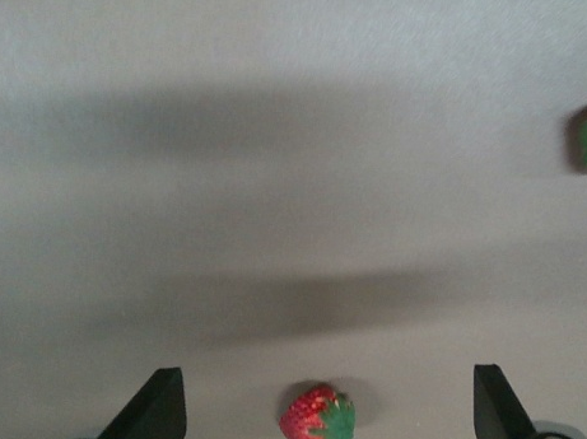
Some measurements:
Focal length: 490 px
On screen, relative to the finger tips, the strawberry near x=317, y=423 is lower.
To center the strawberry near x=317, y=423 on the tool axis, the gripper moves 0.4 inches left and 2.3 inches down.
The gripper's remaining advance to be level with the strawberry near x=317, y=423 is 2.6 inches.
